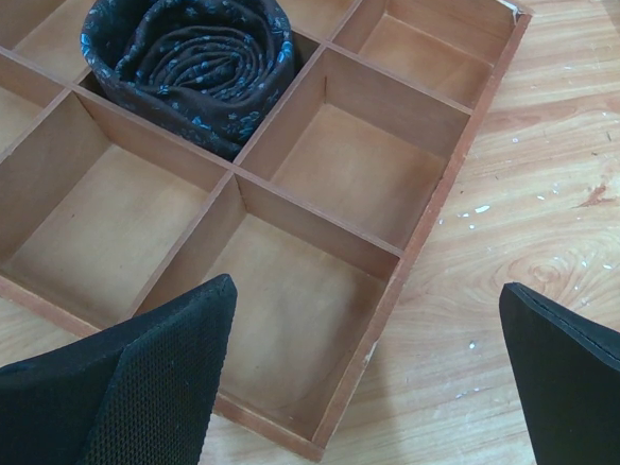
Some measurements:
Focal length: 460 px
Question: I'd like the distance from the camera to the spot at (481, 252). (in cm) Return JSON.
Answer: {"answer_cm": 24.6}

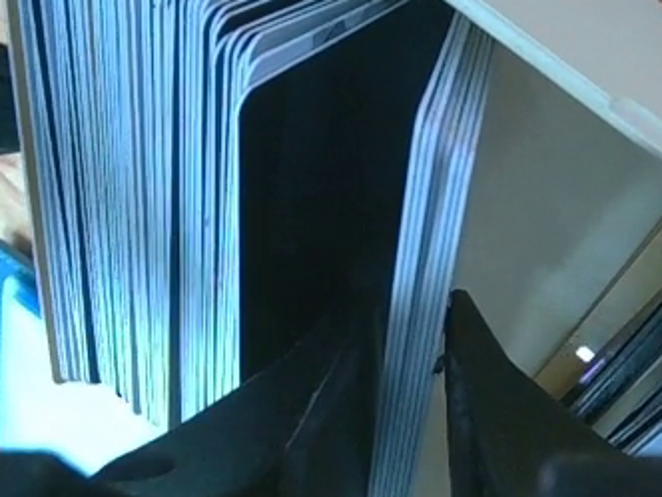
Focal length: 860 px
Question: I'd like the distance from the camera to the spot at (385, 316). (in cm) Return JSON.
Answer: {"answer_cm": 12.1}

